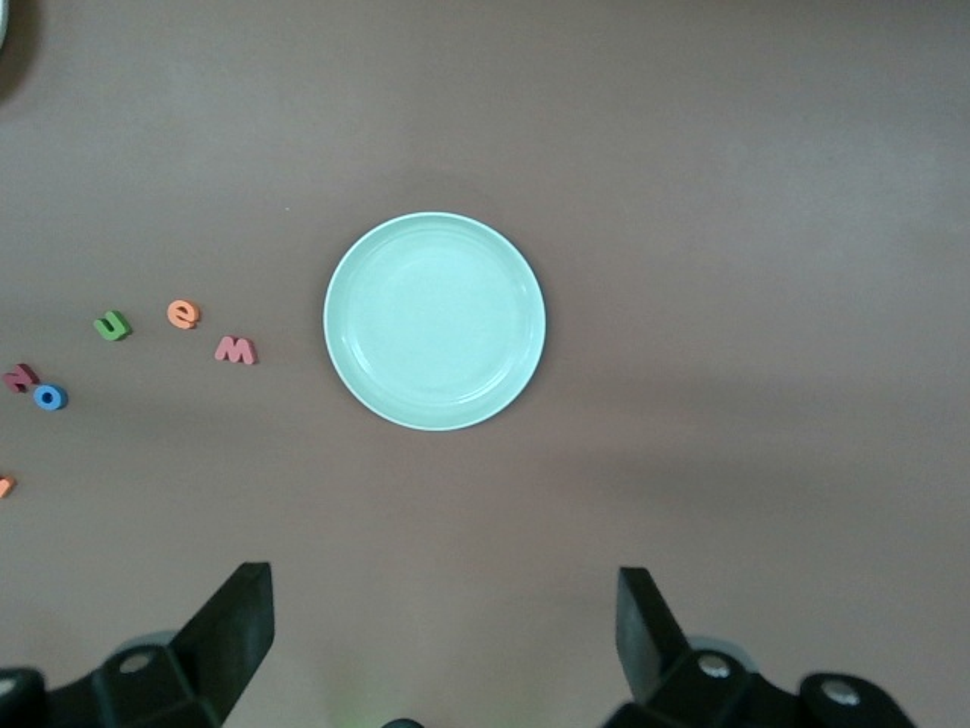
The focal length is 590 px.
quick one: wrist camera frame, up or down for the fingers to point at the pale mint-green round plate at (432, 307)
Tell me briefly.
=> The gripper should go up.
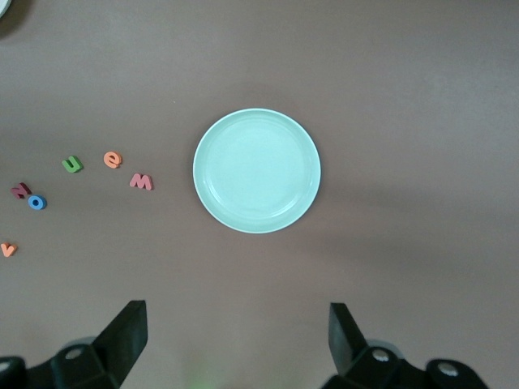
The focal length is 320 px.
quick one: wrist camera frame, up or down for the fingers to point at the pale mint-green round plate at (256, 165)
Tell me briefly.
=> The gripper should go up.
